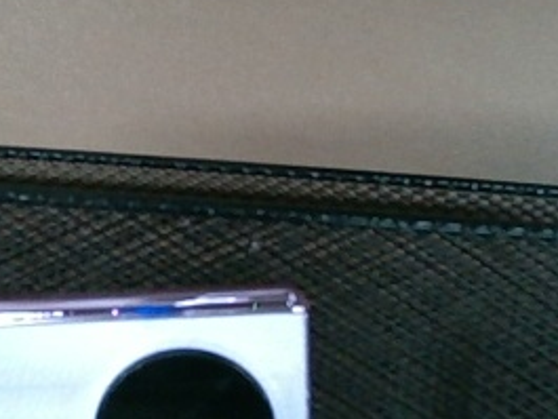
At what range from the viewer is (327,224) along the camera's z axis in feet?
0.660

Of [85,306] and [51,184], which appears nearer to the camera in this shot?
[85,306]

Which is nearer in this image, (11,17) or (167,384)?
(167,384)

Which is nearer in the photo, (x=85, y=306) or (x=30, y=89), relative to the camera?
(x=85, y=306)

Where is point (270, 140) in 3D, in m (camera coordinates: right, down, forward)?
(-0.003, -0.018, 0.219)

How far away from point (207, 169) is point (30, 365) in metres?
0.097

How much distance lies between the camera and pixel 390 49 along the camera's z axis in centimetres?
22.0

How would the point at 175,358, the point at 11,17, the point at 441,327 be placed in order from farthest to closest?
the point at 441,327 > the point at 11,17 > the point at 175,358

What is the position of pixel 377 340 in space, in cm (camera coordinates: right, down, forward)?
(2.6, 3.6, 22.9)

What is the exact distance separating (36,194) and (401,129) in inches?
3.83

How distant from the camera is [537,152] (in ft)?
0.750

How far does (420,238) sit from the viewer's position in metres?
0.225

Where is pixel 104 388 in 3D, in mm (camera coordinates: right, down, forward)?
(-29, 30, 132)

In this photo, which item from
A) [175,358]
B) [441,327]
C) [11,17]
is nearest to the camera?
[175,358]

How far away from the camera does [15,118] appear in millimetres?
210

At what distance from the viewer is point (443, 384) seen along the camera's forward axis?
9.21 inches

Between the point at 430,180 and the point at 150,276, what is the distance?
7.9 cm

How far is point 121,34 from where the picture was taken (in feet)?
0.690

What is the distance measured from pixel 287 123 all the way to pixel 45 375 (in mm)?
109

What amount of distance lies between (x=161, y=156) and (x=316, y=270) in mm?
52

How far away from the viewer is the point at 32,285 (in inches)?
8.41

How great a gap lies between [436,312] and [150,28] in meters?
0.109

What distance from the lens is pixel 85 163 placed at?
21.3 cm
